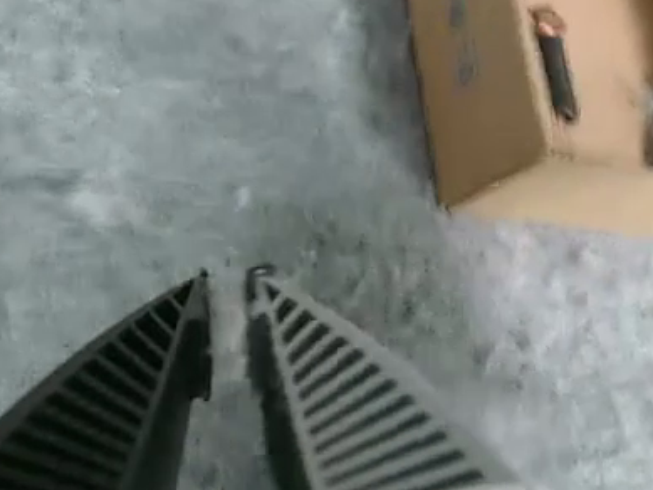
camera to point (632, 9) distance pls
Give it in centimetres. Roughly 35.9 centimetres.
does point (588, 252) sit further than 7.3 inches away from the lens Yes.
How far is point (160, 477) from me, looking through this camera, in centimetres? Roughly 10.0 centimetres.
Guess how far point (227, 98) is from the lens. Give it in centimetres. Roughly 23.5 centimetres.
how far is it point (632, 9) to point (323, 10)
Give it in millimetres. Roughly 171 millimetres.
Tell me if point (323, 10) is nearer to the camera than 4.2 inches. No.
